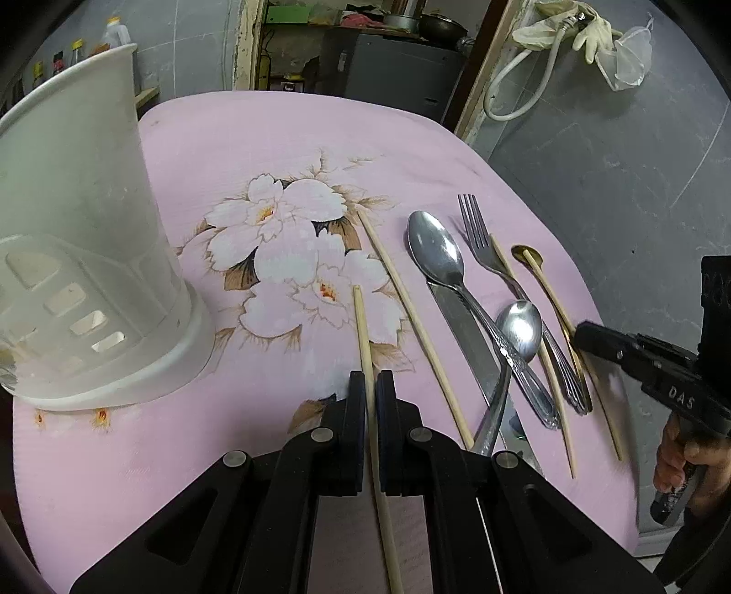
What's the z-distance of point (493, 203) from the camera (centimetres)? From the viewpoint of this photo, point (493, 203) is 25.0 centimetres away.
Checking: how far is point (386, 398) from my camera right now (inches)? Point (386, 398) appears at a camera distance of 3.9 inches.
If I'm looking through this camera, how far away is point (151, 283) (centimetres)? Point (151, 283) lies at roughly 7.3 centimetres from the camera.
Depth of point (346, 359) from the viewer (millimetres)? Seen from the camera, point (346, 359) lies at a depth of 133 millimetres.
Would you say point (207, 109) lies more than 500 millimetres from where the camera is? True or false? False
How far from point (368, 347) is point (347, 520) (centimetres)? Straight-line distance, point (347, 520) to point (368, 347): 8.4 centimetres.
